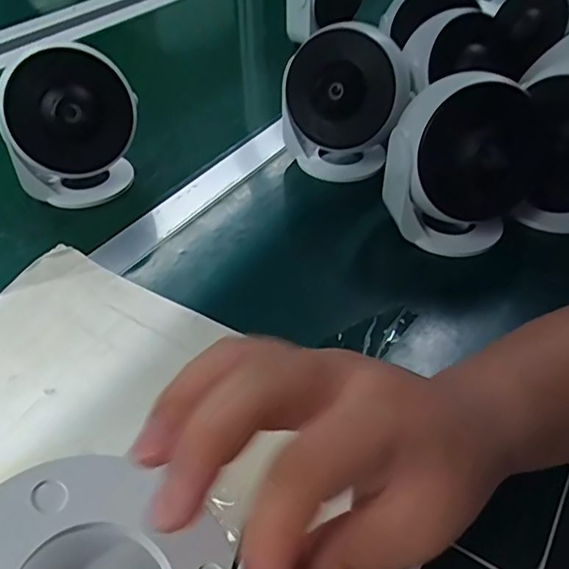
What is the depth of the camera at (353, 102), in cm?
55.4
